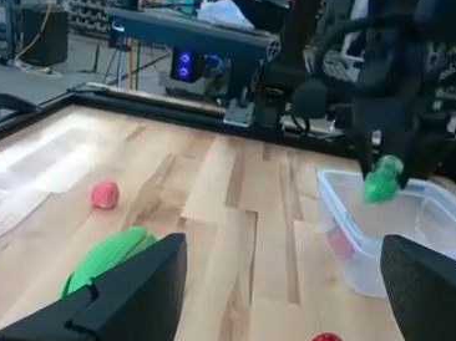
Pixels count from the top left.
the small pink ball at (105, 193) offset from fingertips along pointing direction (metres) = 0.310
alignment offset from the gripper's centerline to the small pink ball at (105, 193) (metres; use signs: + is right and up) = [-0.168, -0.107]
